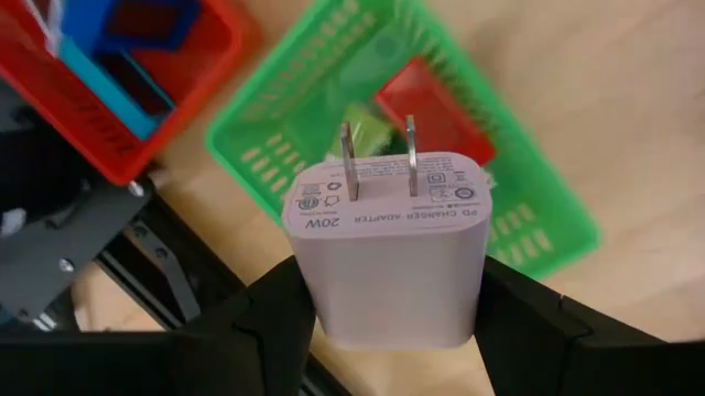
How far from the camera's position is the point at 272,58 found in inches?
5.81

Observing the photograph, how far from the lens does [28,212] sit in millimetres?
205

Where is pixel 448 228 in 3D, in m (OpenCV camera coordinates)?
(0.017, 0.005, 0.065)

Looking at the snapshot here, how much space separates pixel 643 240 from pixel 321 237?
220 mm

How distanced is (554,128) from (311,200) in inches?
6.63

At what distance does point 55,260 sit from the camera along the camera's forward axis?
0.267 meters

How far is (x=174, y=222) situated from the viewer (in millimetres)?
255

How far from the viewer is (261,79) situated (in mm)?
153

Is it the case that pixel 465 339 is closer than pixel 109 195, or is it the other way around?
pixel 465 339

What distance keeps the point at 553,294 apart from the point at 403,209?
0.123 feet

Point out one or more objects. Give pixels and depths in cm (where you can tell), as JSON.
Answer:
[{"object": "pale lavender plug adapter", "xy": [386, 248], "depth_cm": 6.9}, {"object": "green mesh tray", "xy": [529, 224]}]

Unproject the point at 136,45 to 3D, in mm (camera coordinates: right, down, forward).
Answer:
(-112, -80, 180)

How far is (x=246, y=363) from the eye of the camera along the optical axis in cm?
5.5

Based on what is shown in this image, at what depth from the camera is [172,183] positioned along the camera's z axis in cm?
25.1

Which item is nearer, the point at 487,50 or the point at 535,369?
the point at 535,369

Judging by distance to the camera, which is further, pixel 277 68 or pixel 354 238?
pixel 277 68

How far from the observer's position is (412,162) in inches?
2.77

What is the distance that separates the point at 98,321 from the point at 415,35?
1.194 ft
